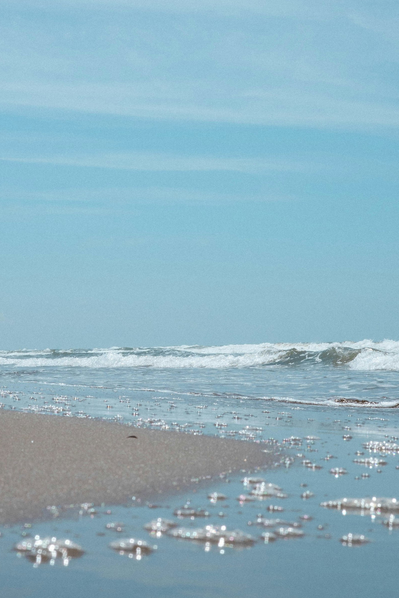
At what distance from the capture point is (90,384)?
58.4ft

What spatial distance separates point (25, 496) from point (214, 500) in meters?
1.03

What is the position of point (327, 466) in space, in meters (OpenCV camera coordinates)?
(0.91, 1.21, 6.53)

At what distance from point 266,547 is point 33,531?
1.02m

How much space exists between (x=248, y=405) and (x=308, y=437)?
4.48m

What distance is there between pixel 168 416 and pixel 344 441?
259 centimetres

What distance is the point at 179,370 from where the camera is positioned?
2656cm

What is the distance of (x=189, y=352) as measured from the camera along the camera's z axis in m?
49.0

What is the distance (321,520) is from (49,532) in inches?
53.3

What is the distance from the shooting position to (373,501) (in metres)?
5.02

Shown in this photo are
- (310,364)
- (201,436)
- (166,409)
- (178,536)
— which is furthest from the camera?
(310,364)

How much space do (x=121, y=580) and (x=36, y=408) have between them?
24.4 ft

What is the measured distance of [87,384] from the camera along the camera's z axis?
17933 millimetres

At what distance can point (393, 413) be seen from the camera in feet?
39.4

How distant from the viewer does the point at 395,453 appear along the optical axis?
7.39 meters

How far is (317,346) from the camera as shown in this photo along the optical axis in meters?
39.3

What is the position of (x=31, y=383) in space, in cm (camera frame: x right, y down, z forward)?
(-343, 175, 1829)

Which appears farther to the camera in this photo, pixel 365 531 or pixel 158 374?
pixel 158 374

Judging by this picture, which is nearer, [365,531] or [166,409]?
[365,531]

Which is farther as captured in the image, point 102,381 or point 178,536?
point 102,381

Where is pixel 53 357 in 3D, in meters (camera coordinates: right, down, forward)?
(-8.03, 3.30, 49.33)

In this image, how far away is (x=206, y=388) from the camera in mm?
17198

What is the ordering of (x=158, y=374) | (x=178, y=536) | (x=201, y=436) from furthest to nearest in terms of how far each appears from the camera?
(x=158, y=374) → (x=201, y=436) → (x=178, y=536)
